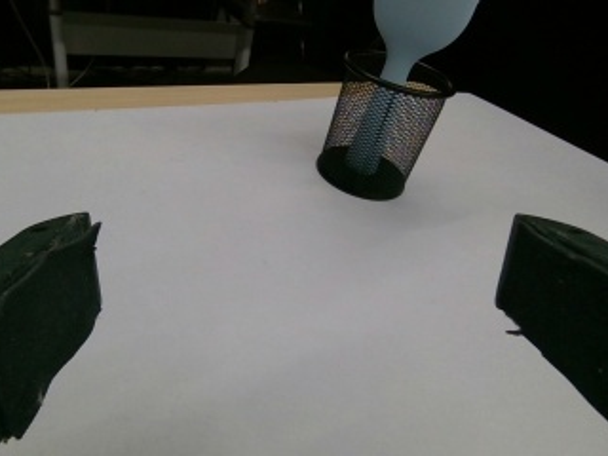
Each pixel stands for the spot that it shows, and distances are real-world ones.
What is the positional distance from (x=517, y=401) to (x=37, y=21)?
6.426 ft

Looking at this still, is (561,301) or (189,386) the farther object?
(189,386)

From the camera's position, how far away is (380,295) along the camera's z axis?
26.8 cm

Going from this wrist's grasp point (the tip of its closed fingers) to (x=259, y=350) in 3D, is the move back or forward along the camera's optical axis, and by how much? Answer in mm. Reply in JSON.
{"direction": "forward", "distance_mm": 99}

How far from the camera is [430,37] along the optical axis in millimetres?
300

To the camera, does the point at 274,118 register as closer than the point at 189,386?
No

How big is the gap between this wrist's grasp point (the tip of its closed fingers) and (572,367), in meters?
0.06

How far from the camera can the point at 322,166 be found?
0.37m

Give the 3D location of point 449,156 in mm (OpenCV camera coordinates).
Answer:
(160, -79, 471)

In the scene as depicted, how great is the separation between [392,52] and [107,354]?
281mm

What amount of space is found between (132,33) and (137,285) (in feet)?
5.26

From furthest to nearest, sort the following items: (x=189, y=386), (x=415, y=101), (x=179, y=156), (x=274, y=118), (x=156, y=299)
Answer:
(x=274, y=118) → (x=179, y=156) → (x=415, y=101) → (x=156, y=299) → (x=189, y=386)

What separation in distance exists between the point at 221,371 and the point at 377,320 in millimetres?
100

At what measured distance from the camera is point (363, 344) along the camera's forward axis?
0.764ft

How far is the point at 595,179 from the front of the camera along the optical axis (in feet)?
1.74

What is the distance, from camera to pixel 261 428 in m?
0.18

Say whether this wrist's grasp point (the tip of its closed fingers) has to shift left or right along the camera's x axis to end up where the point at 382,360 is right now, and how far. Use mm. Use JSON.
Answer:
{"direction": "right", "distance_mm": 42}

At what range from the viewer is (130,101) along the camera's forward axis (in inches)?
17.33

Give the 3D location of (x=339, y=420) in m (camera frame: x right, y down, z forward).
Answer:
(0.016, 0.090, 0.194)

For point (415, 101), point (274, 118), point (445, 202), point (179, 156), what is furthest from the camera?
point (274, 118)

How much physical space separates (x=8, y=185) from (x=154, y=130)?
13.6 cm

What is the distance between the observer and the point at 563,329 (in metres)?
0.08

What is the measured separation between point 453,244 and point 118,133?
0.957ft

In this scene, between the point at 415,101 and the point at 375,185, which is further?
the point at 375,185

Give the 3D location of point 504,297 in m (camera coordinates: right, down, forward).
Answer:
(0.045, 0.016, 0.096)

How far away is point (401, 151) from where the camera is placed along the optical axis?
0.33 m

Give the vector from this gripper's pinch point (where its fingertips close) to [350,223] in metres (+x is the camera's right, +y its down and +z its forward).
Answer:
(0.034, -0.006, 0.211)
